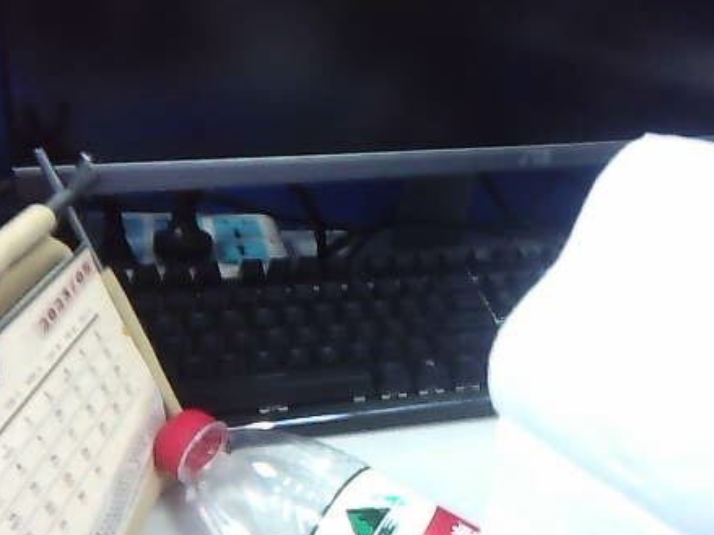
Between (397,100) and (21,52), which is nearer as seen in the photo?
(21,52)

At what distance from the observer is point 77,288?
1.060ft

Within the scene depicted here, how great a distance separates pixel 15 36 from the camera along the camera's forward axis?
1.122 feet

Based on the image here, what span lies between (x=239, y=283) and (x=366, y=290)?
84 millimetres

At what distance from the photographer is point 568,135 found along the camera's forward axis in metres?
0.491

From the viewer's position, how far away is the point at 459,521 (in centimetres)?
31.2

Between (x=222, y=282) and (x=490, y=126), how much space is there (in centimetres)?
20.2

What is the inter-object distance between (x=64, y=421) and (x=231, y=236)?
0.267m

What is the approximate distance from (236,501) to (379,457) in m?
0.103

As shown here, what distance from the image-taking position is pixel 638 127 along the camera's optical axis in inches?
20.14

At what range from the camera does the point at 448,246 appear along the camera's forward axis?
0.572 metres

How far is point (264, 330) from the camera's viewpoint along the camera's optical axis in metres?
0.455

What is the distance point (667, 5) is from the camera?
46.6 cm

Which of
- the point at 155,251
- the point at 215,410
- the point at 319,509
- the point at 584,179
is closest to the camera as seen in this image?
the point at 319,509

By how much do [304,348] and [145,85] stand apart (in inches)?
6.80

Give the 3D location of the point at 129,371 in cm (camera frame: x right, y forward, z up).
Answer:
(-10.5, 35.0, -4.8)

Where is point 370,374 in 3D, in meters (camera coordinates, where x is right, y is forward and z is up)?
(0.008, 0.434, -0.063)

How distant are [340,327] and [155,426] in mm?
136

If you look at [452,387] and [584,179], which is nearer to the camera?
[452,387]

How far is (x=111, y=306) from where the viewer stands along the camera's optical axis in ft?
1.132

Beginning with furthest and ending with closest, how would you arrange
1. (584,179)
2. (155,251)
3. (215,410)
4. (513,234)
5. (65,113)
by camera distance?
(584,179) > (513,234) > (155,251) > (215,410) > (65,113)

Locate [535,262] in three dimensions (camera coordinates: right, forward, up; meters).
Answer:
(0.133, 0.542, 0.004)

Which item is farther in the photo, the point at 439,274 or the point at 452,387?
the point at 439,274
